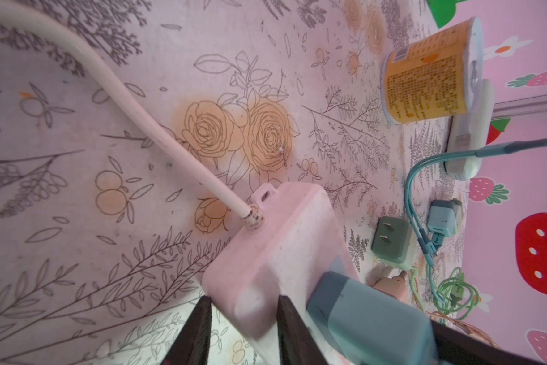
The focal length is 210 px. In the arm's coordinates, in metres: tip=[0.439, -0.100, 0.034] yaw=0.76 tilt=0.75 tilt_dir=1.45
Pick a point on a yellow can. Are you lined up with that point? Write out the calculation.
Yellow can: at (432, 71)
Spot straight below the gripper: (243, 308)
Error right in the image: about 0.185 m
Error up in the image: about 0.144 m
Image right, in the arm's axes = (cos(yaw), sin(yaw)) = (cos(0.76), sin(0.76)) = (0.725, 0.689)
Image up, in the arm's axes = (-sin(yaw), cos(yaw)) = (-0.689, 0.725)
Move = error right * image right + error up * image up = 0.185 * (0.725, 0.689) + 0.144 * (-0.689, 0.725) = (0.035, 0.232) m
Goal = tip + move = (0.439, -0.100) + (0.035, 0.232) = (0.474, 0.132) m
Length of the move = sqrt(0.035^2 + 0.232^2) = 0.235 m
Lined up (within 0.02 m)? 0.235 >= 0.02, so no
